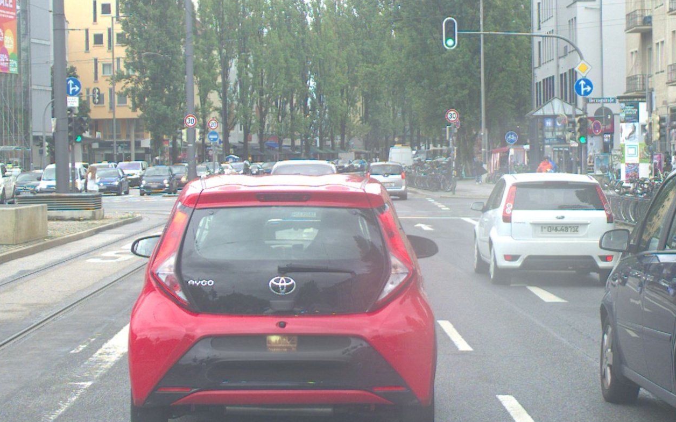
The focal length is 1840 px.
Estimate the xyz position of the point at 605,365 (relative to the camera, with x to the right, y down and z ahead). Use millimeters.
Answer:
(2042, 1177, 14113)

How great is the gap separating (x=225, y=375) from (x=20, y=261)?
20452 mm

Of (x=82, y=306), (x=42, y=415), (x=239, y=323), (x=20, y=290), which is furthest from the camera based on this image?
(x=20, y=290)

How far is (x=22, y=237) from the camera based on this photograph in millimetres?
32749

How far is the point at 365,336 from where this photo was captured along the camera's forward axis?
9.05m

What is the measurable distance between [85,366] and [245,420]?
4715 mm

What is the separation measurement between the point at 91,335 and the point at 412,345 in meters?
7.62

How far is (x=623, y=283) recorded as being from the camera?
23.4 metres

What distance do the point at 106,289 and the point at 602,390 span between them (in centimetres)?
1059

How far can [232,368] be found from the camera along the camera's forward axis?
9.09 m

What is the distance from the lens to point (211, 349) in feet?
29.5

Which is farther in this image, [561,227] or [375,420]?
[561,227]

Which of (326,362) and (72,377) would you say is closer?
(326,362)

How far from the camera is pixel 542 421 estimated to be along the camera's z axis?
36.1 ft

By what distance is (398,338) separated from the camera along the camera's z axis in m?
9.03

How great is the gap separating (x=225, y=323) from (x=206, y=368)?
24 cm

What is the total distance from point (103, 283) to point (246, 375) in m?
14.8

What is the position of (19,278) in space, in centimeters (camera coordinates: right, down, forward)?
(-432, 92, 2501)

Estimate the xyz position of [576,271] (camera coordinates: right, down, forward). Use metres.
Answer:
(3.07, 0.77, 23.77)

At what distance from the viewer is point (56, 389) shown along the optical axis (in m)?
12.5

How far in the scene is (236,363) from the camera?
28.7 ft

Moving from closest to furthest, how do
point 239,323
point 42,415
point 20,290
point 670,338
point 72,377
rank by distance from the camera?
1. point 239,323
2. point 670,338
3. point 42,415
4. point 72,377
5. point 20,290

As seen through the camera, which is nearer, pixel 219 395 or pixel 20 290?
pixel 219 395
